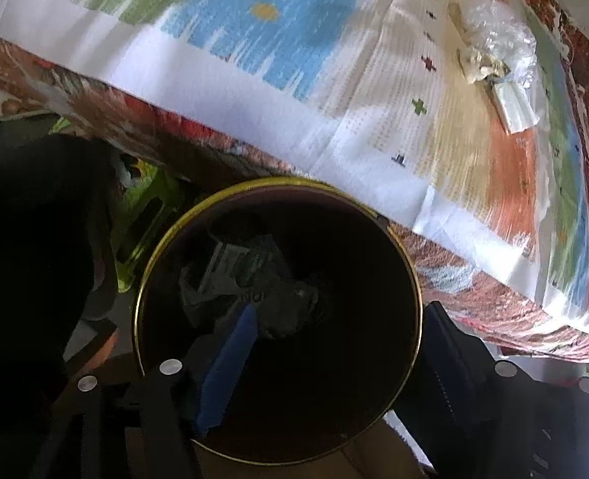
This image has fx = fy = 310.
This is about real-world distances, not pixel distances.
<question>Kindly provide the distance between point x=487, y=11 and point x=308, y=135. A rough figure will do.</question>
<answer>I get 312 millimetres.</answer>
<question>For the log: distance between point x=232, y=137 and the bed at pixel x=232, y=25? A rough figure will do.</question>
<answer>They're about 81 millimetres apart.</answer>
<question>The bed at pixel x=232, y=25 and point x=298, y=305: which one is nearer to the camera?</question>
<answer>Looks like the bed at pixel x=232, y=25.</answer>
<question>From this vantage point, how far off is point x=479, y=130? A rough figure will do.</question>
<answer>About 262 millimetres.</answer>
